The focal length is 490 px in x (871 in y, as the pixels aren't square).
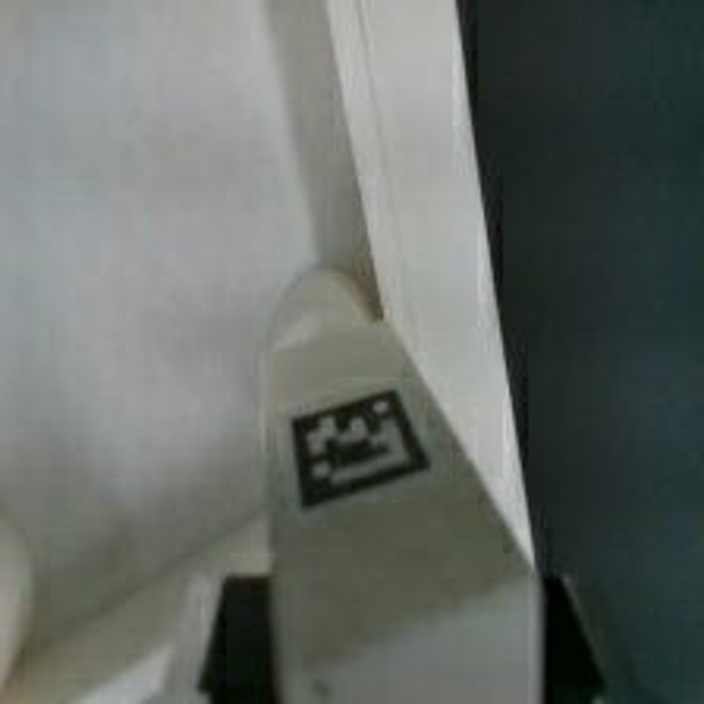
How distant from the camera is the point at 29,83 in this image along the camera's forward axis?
133mm

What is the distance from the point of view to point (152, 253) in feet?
0.467

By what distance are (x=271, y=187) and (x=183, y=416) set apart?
48 mm

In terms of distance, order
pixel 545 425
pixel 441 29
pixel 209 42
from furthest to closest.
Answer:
1. pixel 545 425
2. pixel 209 42
3. pixel 441 29

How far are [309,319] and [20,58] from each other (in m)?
0.085

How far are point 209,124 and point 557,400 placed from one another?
117 millimetres

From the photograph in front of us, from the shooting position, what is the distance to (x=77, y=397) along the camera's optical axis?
14.8 centimetres

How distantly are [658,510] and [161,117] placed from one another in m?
0.173

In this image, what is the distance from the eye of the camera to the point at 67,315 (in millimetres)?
144

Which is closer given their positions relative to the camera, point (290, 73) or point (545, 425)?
point (290, 73)

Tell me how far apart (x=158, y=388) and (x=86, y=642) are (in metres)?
0.049

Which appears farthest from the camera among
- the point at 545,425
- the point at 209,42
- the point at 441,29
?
the point at 545,425

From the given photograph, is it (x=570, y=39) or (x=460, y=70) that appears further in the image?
(x=570, y=39)

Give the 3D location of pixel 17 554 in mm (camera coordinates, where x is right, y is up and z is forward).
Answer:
(-105, -36, 153)

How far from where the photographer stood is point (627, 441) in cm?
16.5

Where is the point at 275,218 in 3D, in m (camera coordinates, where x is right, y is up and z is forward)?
(-0.024, 0.021, 0.143)

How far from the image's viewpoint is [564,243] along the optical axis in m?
0.152

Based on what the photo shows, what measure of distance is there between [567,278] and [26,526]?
17.3 centimetres

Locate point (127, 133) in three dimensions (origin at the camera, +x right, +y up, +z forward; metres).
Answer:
(-0.063, 0.033, 0.136)

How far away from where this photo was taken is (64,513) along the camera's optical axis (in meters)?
0.154

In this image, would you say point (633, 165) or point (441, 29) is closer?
point (441, 29)

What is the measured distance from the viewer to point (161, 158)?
0.138 meters

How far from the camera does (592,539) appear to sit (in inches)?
6.72
